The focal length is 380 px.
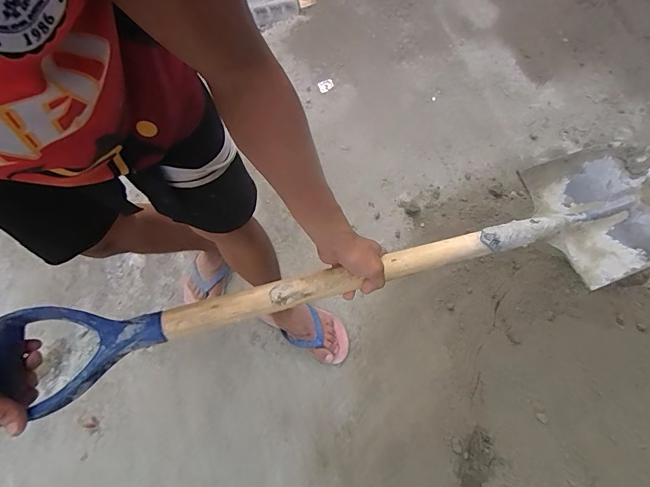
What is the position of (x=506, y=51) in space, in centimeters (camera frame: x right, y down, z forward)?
(69.9, -74.2, 133.6)

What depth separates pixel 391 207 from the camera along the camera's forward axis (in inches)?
44.87

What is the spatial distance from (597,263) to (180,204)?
64.7cm

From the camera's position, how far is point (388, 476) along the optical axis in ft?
2.956

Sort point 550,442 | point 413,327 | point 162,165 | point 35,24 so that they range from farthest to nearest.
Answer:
point 413,327 → point 550,442 → point 162,165 → point 35,24

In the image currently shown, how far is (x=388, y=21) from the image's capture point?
1.483 m

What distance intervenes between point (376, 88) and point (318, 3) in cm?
62.9

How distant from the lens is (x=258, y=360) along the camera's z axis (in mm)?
1040

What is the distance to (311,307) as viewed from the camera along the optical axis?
102.8cm

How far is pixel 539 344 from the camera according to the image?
85.1cm

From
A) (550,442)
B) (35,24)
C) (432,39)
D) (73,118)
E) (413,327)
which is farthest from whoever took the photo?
(432,39)

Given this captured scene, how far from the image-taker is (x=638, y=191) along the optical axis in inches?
23.75

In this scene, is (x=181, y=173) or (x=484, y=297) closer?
(x=181, y=173)

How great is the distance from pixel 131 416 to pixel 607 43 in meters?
2.005

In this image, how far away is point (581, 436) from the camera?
0.764 metres

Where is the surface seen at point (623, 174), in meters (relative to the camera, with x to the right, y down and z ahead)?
(0.529, -0.123, 0.613)

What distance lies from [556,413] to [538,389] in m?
0.053

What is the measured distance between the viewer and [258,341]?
105.6cm

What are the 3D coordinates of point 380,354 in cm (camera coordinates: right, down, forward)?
(14.7, 27.7, 98.9)

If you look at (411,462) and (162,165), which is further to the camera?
(411,462)

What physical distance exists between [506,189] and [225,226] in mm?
871

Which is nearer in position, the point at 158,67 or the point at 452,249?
the point at 158,67

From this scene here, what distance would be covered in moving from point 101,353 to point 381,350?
673 mm
